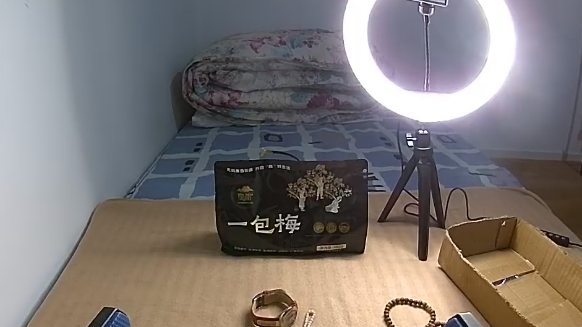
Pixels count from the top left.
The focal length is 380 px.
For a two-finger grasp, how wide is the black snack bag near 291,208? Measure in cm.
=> 14.9 cm
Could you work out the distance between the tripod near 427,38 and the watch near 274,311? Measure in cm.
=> 44.5 cm
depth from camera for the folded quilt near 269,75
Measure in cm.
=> 125.7 cm
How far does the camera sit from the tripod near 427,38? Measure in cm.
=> 49.4 cm
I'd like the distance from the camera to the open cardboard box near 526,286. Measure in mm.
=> 490 mm
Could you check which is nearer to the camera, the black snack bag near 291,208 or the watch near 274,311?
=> The watch
